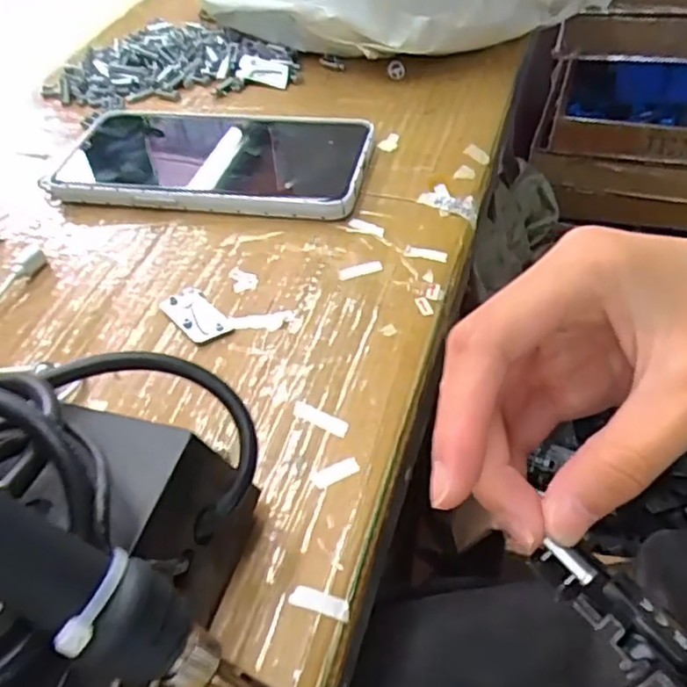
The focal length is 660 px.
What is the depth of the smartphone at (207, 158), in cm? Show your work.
Edges: (64, 156), (364, 170)
Real span across the line of sight ≈ 16.2 cm
Apparent span = √((364 − 64)² + (170 − 156)²) = 300 px
Distance = focal length × real span / apparent span = 660 × 16.2 / 300 = 35.6 cm
